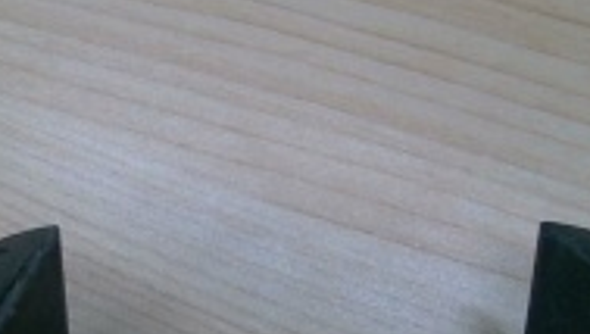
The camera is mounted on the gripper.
Which is farther away in this picture, the spot at pixel (x=494, y=216) or the spot at pixel (x=538, y=63)?
the spot at pixel (x=538, y=63)
What's the depth of the spot at pixel (x=48, y=213) in this frame, in mm?
114 mm
What's the depth to the spot at pixel (x=532, y=145), in mm?
130 mm
quick q: the spot at pixel (x=497, y=201) under 70 mm from the cam? (Y/N)
N
